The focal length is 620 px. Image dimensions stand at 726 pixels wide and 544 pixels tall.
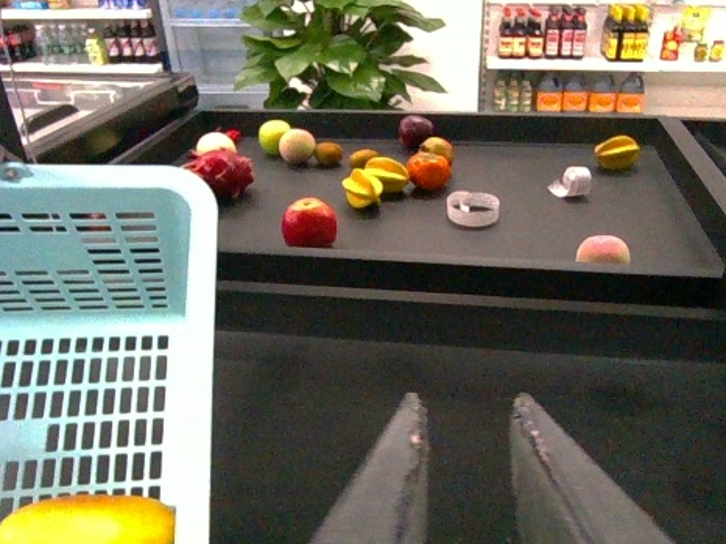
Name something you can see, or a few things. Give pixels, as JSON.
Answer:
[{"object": "leafy potted plant", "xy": [341, 5]}, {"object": "white wall", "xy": [460, 14]}]

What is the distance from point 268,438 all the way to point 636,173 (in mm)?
951

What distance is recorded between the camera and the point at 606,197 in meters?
1.163

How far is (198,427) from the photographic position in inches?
14.08

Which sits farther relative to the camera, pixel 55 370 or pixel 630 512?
pixel 55 370

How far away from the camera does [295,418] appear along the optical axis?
0.714 metres

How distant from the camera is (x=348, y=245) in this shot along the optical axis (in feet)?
3.511

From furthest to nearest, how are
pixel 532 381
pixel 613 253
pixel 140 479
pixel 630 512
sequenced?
1. pixel 613 253
2. pixel 532 381
3. pixel 140 479
4. pixel 630 512

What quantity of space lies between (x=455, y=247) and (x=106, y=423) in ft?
2.133

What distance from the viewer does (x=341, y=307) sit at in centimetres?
81.8

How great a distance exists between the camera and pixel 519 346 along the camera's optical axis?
0.788 metres

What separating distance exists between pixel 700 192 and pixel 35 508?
1.076 metres

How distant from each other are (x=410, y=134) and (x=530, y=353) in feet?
2.513

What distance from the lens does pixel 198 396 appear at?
1.188 feet

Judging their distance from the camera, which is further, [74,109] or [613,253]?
[74,109]

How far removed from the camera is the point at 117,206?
1.433 feet

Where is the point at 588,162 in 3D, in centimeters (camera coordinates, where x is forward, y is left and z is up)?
(130.8, -48.6, 23.6)

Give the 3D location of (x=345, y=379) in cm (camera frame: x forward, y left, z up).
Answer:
(76.2, 2.1, -13.1)
